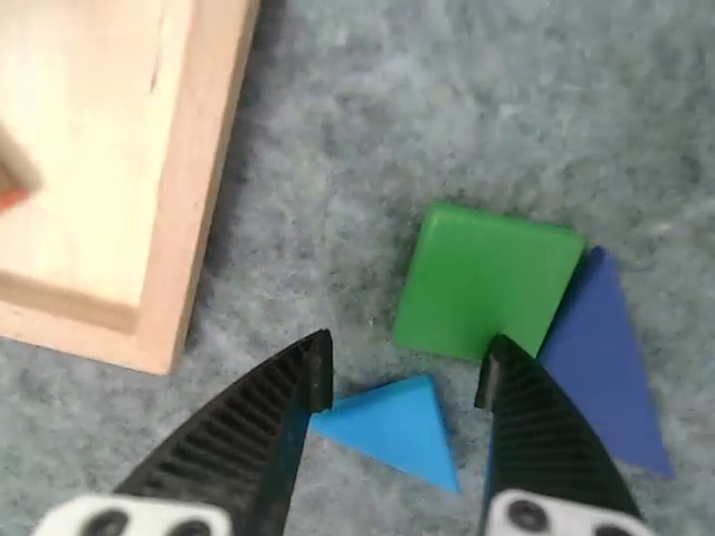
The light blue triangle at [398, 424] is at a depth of 13 cm.
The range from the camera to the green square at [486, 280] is 11 cm.
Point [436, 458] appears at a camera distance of 13 cm.
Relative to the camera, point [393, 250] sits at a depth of 12 cm.
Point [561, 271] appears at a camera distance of 11 cm.
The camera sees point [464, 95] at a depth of 11 cm.
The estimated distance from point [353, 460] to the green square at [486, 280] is 7 cm.
